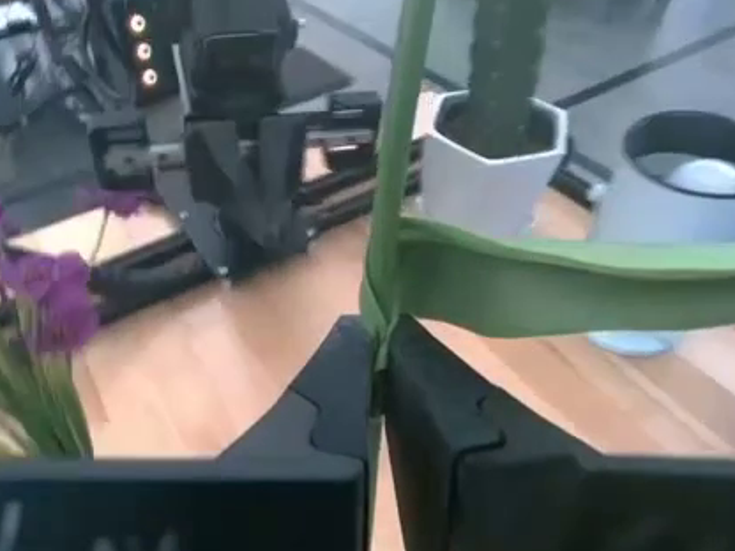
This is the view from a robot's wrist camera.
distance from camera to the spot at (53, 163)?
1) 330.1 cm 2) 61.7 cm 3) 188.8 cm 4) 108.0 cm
3)
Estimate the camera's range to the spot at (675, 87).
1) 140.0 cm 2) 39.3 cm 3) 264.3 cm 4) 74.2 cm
3)
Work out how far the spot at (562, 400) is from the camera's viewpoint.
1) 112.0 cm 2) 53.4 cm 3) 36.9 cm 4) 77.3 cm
2)
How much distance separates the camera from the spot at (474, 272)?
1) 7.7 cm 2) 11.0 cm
2)
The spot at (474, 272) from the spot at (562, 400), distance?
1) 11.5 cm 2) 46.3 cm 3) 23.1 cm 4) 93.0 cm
2)
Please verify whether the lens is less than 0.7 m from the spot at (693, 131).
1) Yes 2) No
1)
